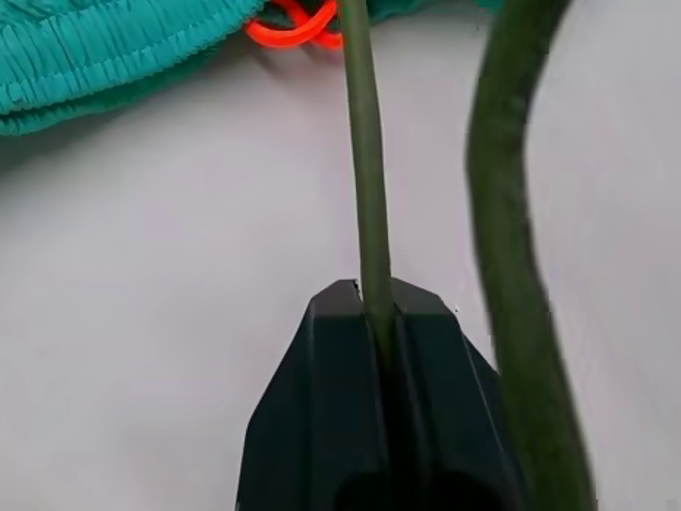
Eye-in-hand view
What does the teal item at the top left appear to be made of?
It appears to be made of gathered fabric.

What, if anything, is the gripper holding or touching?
A thin green, stem-like strand.

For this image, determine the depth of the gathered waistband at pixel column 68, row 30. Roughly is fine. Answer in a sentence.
The gathered waistband at pixel column 68, row 30 sits about 153mm away.

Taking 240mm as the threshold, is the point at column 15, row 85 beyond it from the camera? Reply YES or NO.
NO

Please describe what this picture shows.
A dark gripper is positioned over a pale surface with a green, stem-like strand between its jaws, a thicker green strand to the right, and a gathered teal fabric item with an orange cord at the top.

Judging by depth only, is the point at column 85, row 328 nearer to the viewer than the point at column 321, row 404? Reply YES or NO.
NO

